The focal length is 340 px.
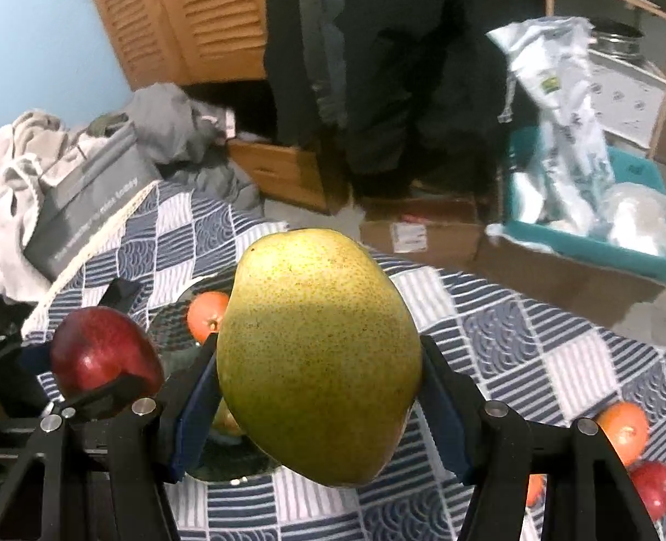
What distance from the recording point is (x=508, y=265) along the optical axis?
1.621ft

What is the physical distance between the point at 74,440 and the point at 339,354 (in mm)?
76

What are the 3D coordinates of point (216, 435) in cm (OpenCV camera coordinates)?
(-11.7, 17.0, 30.2)

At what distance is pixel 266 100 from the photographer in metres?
0.917

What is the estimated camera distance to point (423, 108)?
54.6 cm

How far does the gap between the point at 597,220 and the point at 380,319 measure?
52.8 centimetres

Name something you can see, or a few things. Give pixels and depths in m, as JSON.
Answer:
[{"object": "pear", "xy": [317, 356], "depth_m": 0.086}]

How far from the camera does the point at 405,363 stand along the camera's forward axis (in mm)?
94

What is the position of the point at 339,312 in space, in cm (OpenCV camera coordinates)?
(0.2, 1.1, 9.0)

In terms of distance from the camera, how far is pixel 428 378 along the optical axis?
0.096 m

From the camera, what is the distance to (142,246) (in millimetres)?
489

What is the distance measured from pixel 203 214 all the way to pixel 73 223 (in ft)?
0.891

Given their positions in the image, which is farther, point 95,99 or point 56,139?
point 95,99

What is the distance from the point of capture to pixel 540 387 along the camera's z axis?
0.276 metres

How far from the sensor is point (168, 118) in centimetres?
71.3

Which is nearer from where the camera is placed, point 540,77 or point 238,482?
point 238,482

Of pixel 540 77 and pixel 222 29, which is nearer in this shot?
pixel 540 77

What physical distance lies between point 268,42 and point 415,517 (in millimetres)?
737
